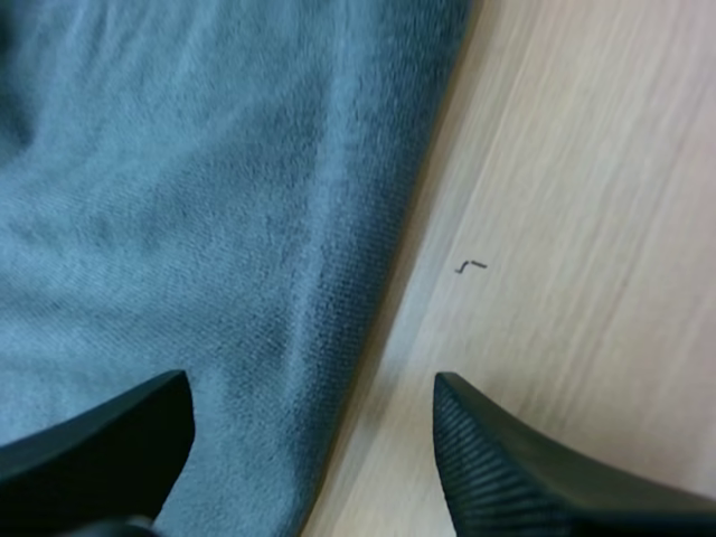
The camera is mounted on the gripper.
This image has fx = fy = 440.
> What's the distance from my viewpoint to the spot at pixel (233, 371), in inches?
6.4in
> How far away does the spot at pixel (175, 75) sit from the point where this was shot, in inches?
8.3in
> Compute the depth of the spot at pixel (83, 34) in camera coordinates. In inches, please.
10.2in
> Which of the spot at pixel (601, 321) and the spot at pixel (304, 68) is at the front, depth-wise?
the spot at pixel (601, 321)
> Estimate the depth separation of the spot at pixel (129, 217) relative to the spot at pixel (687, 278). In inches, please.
3.9in
